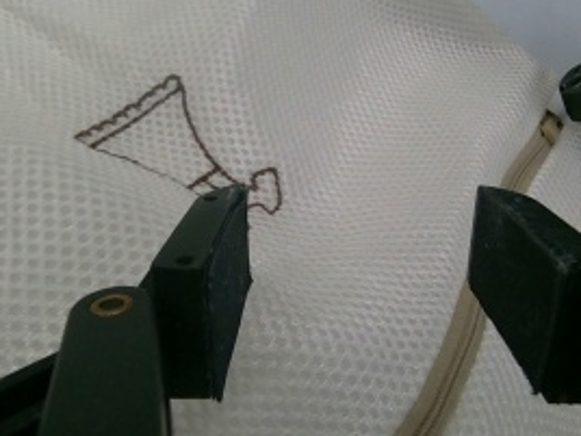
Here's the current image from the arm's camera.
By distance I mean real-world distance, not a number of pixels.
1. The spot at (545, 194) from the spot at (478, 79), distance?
7.9 cm
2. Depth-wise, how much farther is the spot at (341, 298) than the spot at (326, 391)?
2.3 cm
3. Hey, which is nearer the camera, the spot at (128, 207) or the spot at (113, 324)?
the spot at (113, 324)
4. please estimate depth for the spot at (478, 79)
26.1 cm
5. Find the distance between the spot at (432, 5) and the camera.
26.2 cm
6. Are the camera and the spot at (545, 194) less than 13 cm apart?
no
